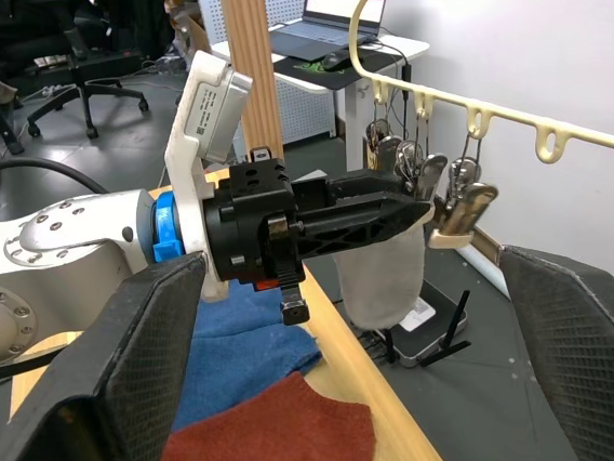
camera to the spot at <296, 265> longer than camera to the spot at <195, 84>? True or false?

True

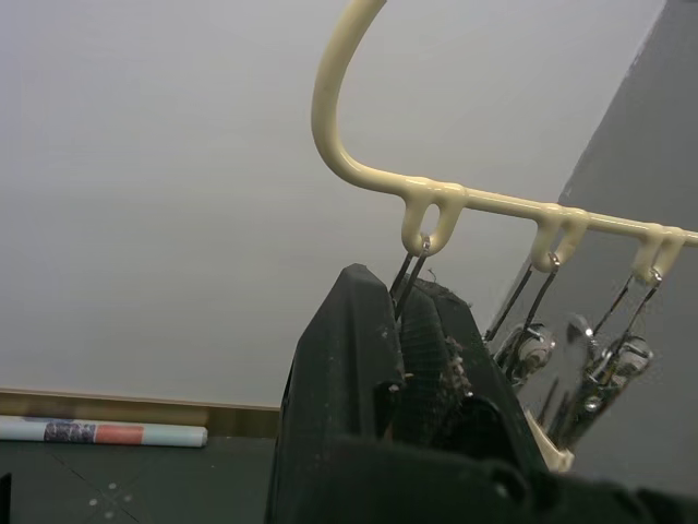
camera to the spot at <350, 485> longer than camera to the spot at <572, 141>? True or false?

False

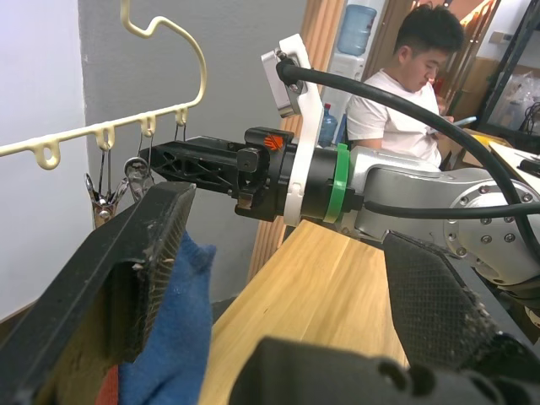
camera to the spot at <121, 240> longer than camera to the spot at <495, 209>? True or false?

False

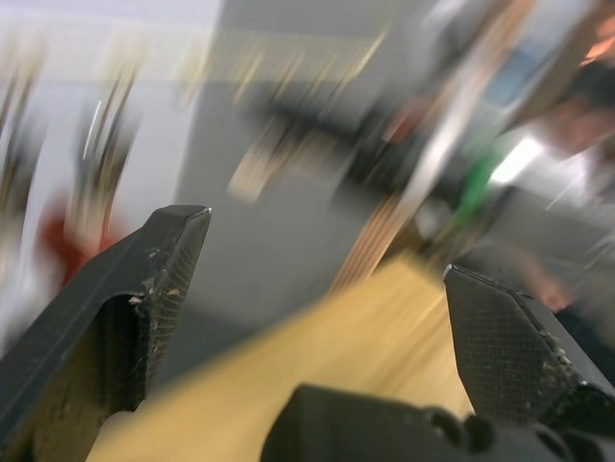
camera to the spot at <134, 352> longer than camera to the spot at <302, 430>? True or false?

True

